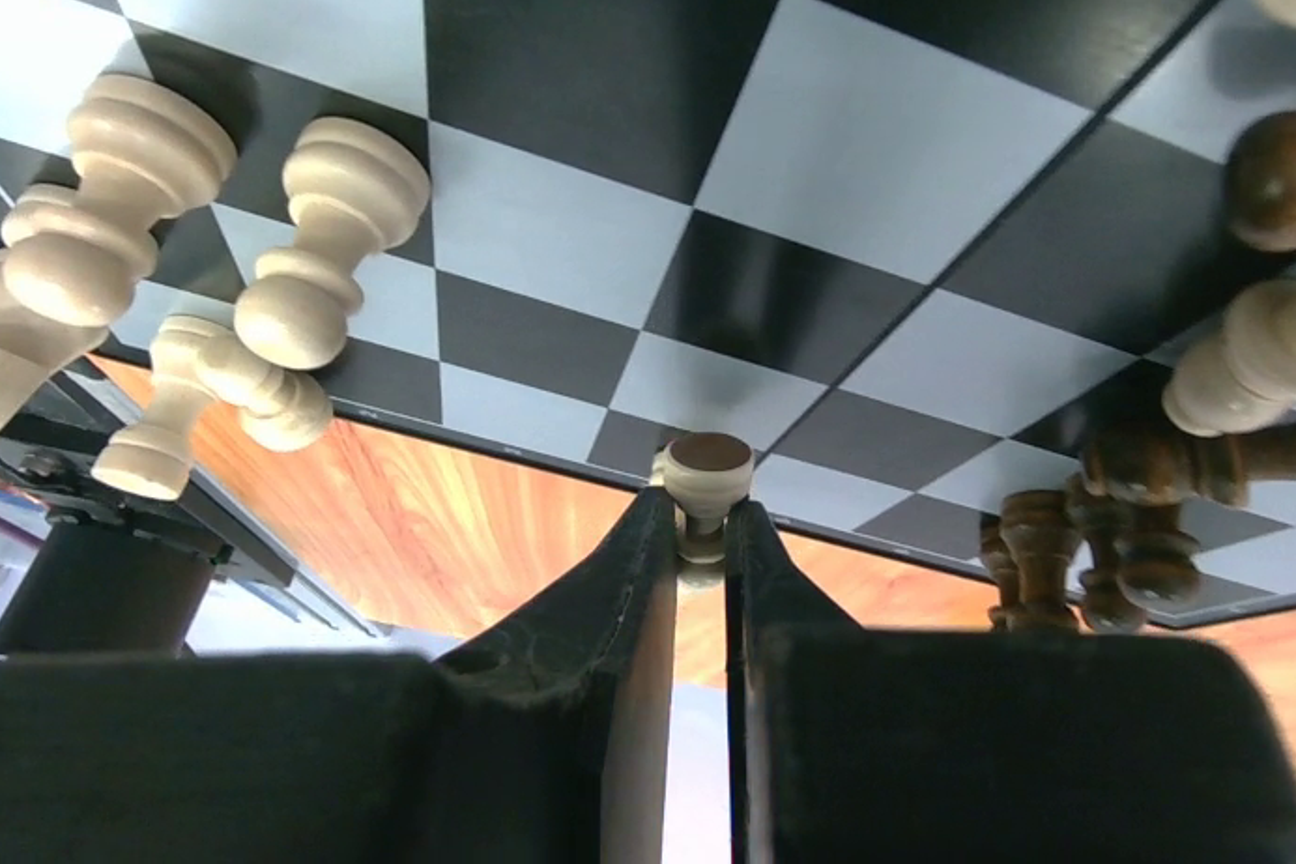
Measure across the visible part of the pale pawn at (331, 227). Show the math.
Physical size ≈ 2.9 cm
Endpoints: (259, 354), (385, 134)
Size in the image = √((385 - 259)² + (354 - 134)²) = 254 px
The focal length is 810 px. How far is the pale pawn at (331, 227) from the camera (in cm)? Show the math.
Distance = focal length × physical size / size in the image = 810 × 2.9 / 254 = 9.2 cm
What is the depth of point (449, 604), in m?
0.460
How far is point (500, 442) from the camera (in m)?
0.176
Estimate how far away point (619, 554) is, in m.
0.107
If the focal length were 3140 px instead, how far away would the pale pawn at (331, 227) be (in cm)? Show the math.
Distance = focal length × physical size / size in the image = 3140 × 2.9 / 254 = 35.9 cm
